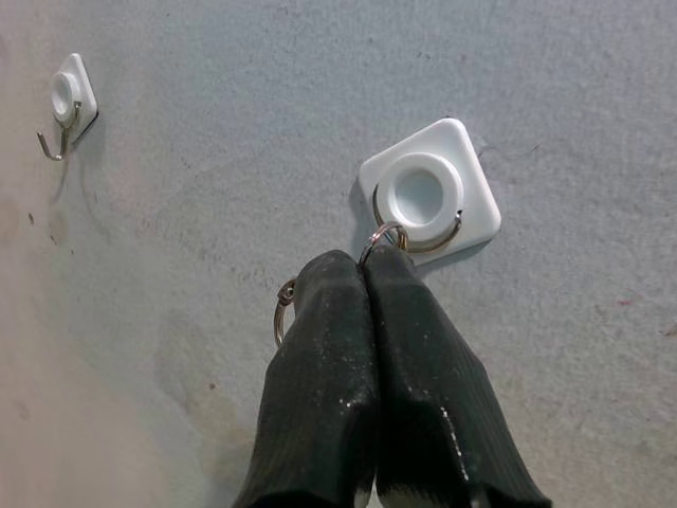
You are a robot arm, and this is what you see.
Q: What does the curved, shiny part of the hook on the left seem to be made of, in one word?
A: Metal
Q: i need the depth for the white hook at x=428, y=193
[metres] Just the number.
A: 0.130
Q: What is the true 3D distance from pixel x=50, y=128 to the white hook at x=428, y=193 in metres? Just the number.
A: 0.266
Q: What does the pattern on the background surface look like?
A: Pale grey with fine mottled speckles
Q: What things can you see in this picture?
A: Two white hooks on a pale speckled surface, metal rings, and a pair of dark gripper fingers.
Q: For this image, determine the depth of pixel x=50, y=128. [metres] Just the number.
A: 0.277
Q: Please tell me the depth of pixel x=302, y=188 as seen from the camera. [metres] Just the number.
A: 0.166
